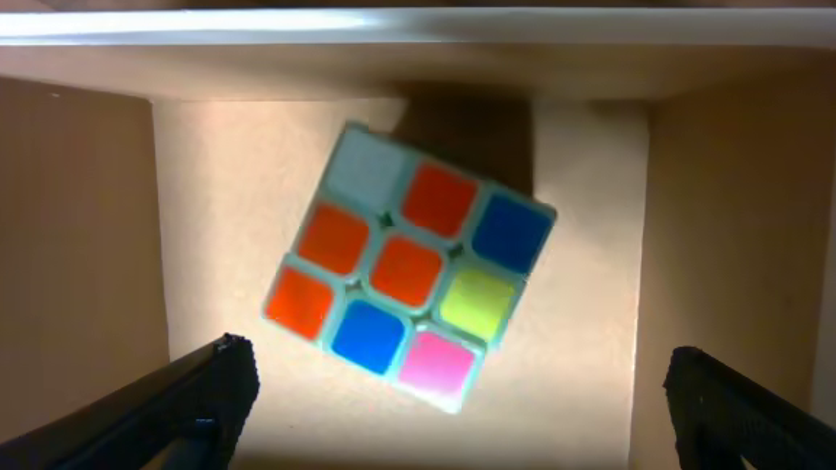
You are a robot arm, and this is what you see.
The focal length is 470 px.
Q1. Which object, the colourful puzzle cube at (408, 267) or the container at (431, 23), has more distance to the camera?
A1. The colourful puzzle cube

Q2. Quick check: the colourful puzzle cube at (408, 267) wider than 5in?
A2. Nope

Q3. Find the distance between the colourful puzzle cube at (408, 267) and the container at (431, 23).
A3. 2.4in

